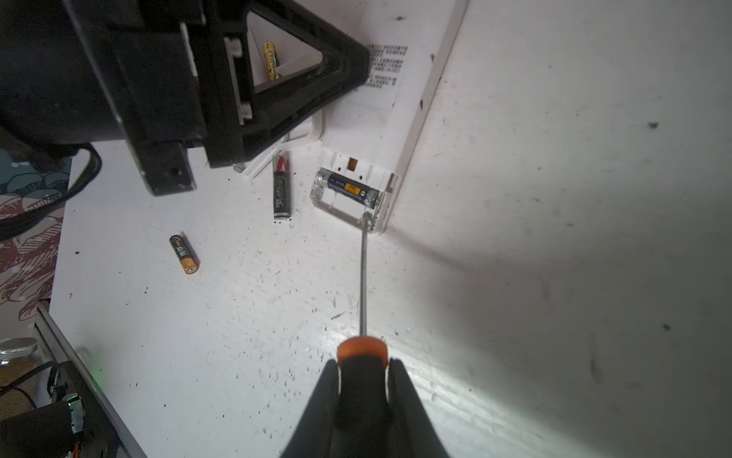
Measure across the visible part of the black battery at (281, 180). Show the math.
Actual size ≈ 4.5 cm
Edges: (281, 153), (282, 219)
Apparent size = √((282 - 281)² + (219 - 153)²) = 66 px
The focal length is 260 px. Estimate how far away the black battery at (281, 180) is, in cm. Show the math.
Depth = focal length × actual size / apparent size = 260 × 4.5 / 66 = 17.7 cm
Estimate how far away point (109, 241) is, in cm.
34.4
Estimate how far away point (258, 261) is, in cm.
19.6
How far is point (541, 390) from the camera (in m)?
0.107
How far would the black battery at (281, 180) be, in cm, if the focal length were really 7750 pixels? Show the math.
Depth = focal length × actual size / apparent size = 7750 × 4.5 / 66 = 528.4 cm
